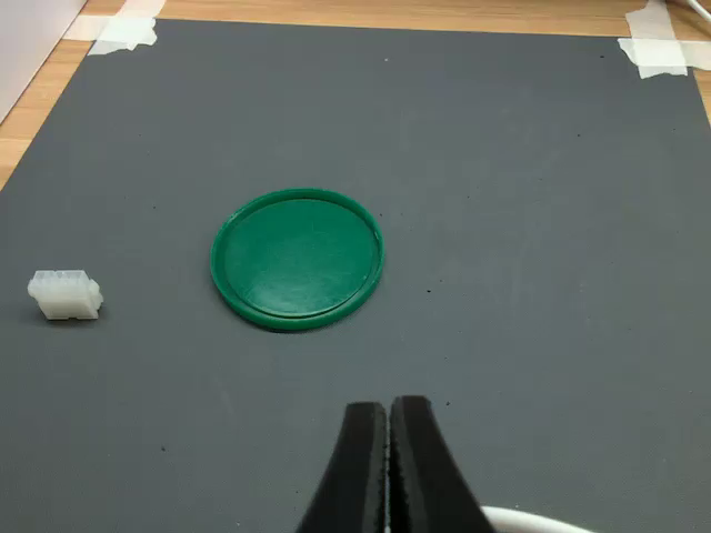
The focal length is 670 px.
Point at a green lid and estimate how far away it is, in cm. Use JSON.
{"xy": [299, 258], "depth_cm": 33.4}
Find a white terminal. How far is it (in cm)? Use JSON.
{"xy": [66, 297], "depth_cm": 30.9}
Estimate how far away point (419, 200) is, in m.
0.358
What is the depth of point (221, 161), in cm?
38.5
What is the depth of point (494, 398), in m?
0.285
